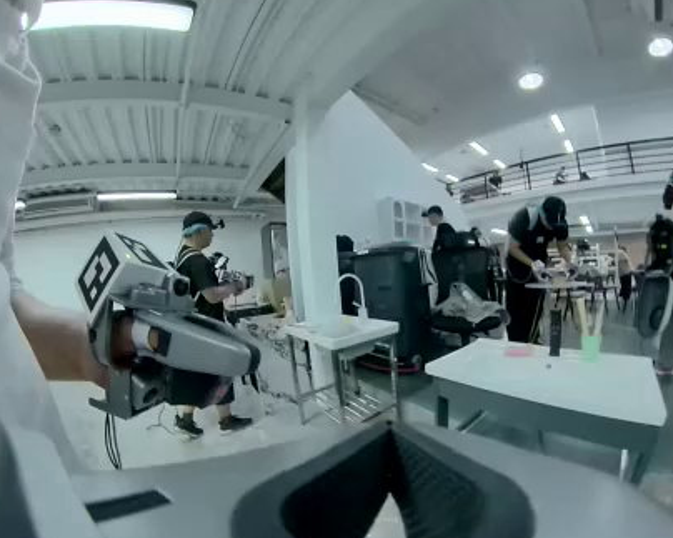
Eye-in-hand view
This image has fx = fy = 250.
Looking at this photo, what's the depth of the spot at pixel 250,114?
about 2.26 m

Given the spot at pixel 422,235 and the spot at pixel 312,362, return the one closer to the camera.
the spot at pixel 312,362

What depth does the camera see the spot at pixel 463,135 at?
about 6.38 m

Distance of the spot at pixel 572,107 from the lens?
about 4.03 m

